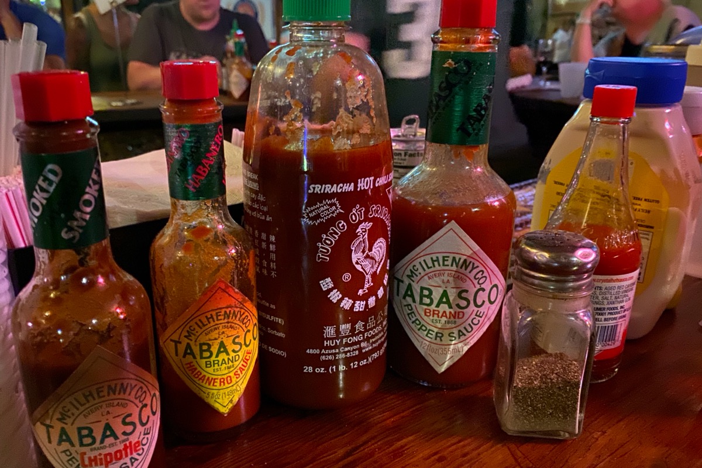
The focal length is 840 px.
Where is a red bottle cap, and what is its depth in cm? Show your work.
Pixel: (52, 95)
Opposite edges: (14, 95), (90, 96)
Size in pixels = √((90 − 14)² + (96 − 95)²) = 76 px
True size ≈ 2.8 cm
Distance = focal length × true size ÷ size in pixels = 840 × 2.8 ÷ 76 = 30.9 cm
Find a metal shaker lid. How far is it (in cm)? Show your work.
Pixel: (556, 261)
Opposite edges: (515, 255), (596, 266)
Size in pixels = √((596 − 515)² + (266 − 255)²) = 82 px
True size ≈ 3.8 cm
Distance = focal length × true size ÷ size in pixels = 840 × 3.8 ÷ 82 = 38.9 cm
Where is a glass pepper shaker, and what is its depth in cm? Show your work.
Pixel: (547, 336)
Opposite edges: (537, 436), (558, 231)
Size in pixels = √((558 − 537)² + (436 − 231)²) = 206 px
True size ≈ 10.0 cm
Distance = focal length × true size ÷ size in pixels = 840 × 10.0 ÷ 206 = 40.8 cm
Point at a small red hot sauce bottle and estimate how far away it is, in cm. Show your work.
Pixel: (201, 271)
Opposite edges: (190, 64), (213, 437)
Size in pixels = √((213 − 190)² + (437 − 64)²) = 374 px
True size ≈ 16.9 cm
Distance = focal length × true size ÷ size in pixels = 840 × 16.9 ÷ 374 = 38.0 cm
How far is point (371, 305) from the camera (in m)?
0.41
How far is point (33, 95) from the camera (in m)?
0.31
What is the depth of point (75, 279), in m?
0.34
